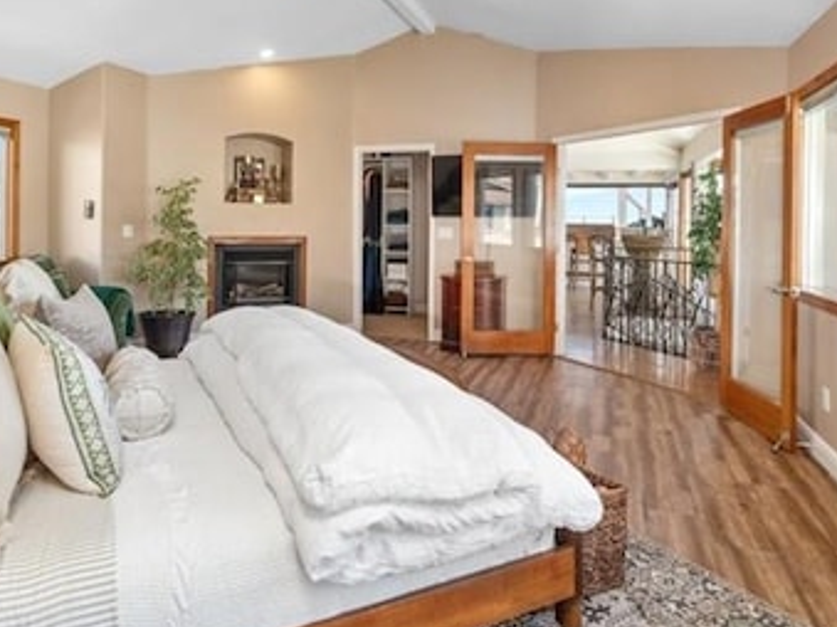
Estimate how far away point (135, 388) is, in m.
2.021
